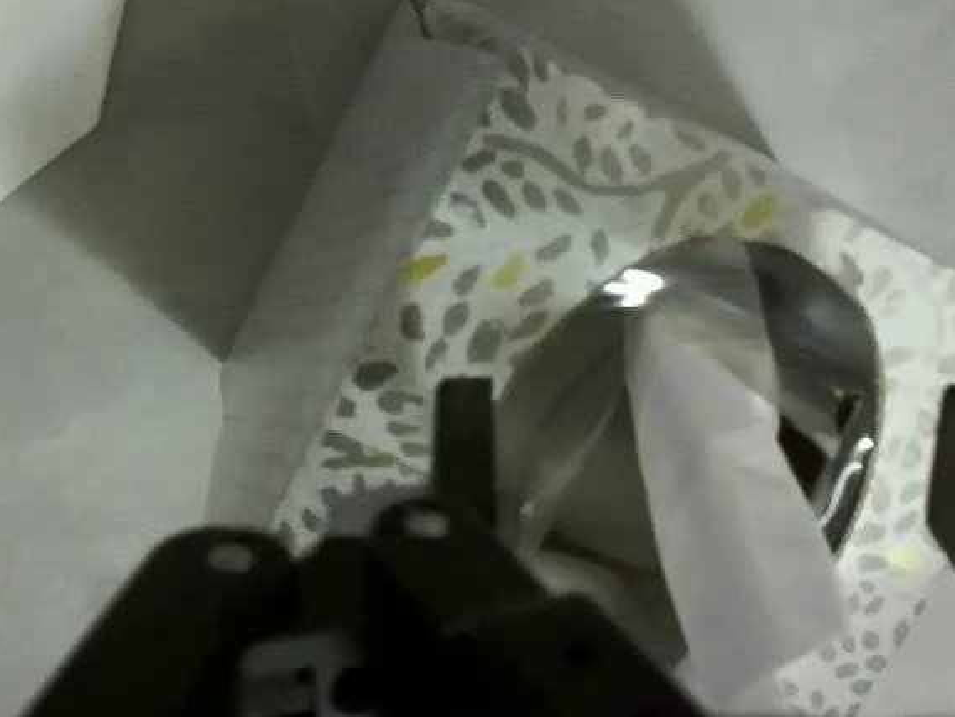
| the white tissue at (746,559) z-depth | 15.4 cm. |
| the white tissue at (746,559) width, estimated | 2.0 cm. |
